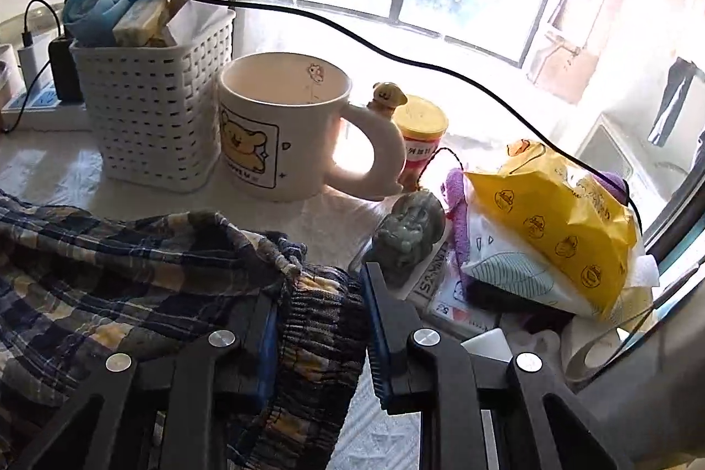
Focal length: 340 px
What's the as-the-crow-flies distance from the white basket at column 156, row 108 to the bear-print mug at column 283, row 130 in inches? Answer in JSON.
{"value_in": 3.3}
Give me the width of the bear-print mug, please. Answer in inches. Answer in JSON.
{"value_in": 4.7}
